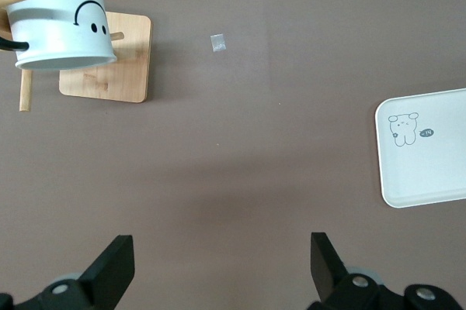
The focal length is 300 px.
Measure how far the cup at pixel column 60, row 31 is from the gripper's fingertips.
246 mm

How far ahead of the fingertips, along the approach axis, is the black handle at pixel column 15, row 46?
107 mm

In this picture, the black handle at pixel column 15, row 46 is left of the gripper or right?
Left

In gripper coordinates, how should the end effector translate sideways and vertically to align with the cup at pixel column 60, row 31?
Left 159 mm and up 141 mm

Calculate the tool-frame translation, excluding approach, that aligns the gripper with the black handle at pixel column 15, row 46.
Left 188 mm and up 124 mm

